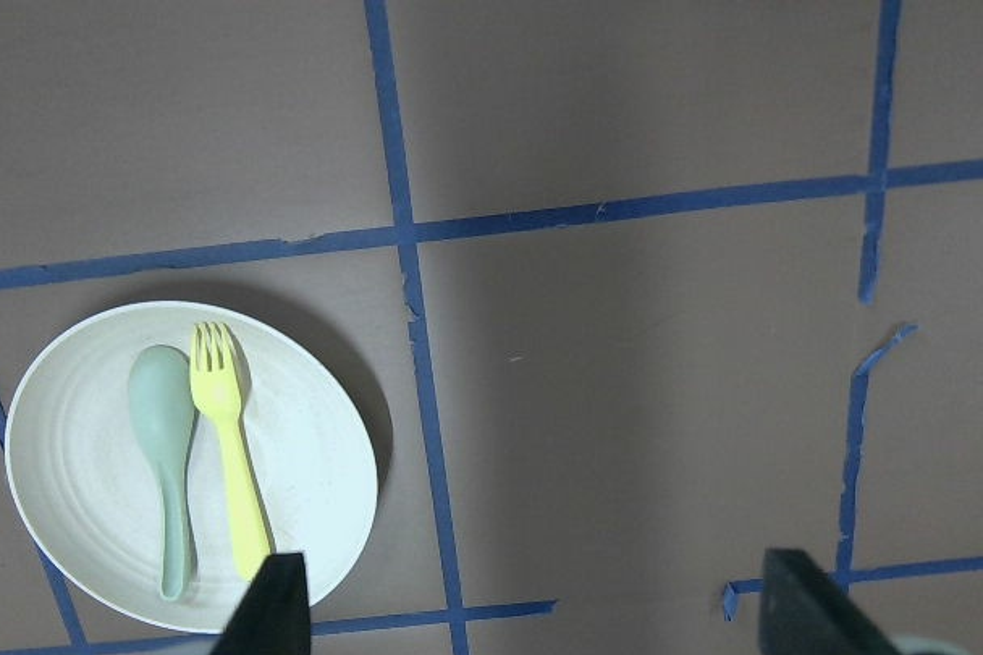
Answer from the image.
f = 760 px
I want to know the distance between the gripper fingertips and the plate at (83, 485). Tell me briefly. 36.4 cm from the fingertips.
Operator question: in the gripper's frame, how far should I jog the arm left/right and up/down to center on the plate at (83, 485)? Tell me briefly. Shift 24.4 cm left and 7.5 cm down.
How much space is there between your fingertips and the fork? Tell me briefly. I'd put it at 28.3 cm.
